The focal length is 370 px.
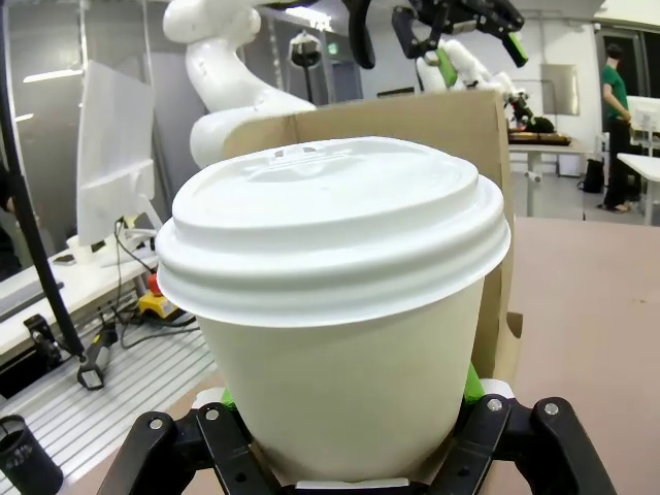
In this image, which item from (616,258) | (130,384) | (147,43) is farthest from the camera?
(147,43)

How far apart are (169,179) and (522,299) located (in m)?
3.219

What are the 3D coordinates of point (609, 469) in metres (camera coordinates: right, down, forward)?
(0.187, 0.143, 0.169)

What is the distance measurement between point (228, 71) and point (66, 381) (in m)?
0.675

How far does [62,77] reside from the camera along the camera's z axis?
6.407ft

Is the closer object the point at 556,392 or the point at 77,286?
the point at 556,392

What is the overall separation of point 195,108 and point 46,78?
1507 mm

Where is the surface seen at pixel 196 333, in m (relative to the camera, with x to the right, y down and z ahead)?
(-0.261, 0.153, 0.692)

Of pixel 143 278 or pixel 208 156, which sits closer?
pixel 208 156

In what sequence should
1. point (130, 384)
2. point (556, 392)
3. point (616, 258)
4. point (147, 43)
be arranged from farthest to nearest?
point (147, 43) → point (130, 384) → point (616, 258) → point (556, 392)

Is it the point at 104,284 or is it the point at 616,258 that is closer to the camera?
the point at 616,258

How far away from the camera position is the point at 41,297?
2.289 feet

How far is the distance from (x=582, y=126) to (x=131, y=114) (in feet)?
19.815

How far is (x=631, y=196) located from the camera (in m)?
3.351

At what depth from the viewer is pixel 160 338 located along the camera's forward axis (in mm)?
688

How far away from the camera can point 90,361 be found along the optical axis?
0.549 metres

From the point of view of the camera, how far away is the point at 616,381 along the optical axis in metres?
0.242

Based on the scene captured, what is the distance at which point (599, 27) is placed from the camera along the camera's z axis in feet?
12.795

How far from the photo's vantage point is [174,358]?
2.039 feet

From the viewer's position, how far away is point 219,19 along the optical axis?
61.2 cm

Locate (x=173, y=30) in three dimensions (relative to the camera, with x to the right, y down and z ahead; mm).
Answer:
(-317, -454, 617)

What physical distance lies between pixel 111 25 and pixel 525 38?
5563 mm

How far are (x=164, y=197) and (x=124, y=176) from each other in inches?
99.21
